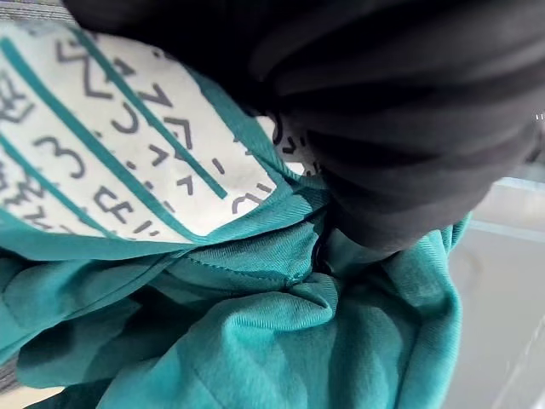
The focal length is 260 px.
If you measured straight from point <409, 273> to point <402, 70> with a ruler, what would you get in meters? Just the number.
0.059
Looking at this photo, is point <122, 242> farther from the camera than point <117, 346>? True or false?
False.
Check if point <402, 70> is closer to camera than point <220, 273>. True or false?
True.
i need the depth for point <191, 190>
In meters, please. Just the number.
0.061
Depth of point <367, 250> from the viewer in meters? Just the number.
0.080
